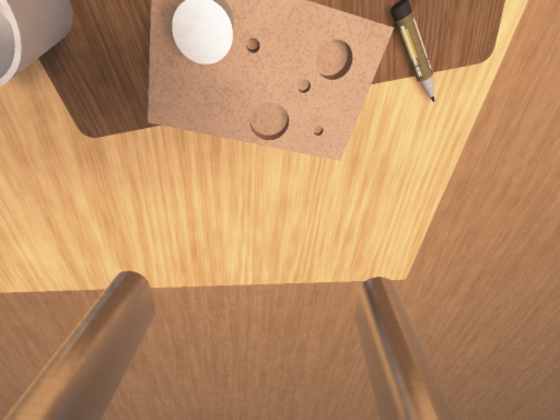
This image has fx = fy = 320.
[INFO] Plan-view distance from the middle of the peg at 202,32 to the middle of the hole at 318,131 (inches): 5 inches
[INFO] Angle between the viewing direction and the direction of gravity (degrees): 37 degrees
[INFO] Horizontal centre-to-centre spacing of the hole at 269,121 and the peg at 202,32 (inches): 4 inches
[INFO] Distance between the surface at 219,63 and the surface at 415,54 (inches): 7 inches
